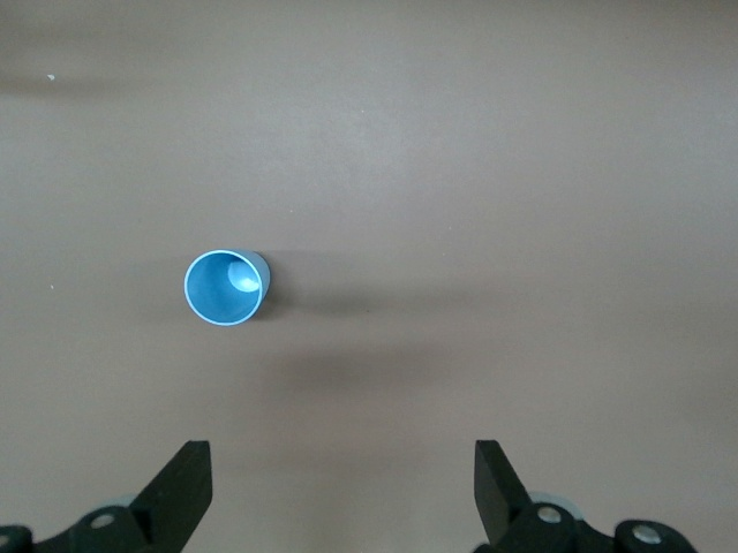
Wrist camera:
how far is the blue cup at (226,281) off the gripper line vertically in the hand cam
Jog 2.8 centimeters up.
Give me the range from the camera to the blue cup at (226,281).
Estimated at 54.5 centimeters.
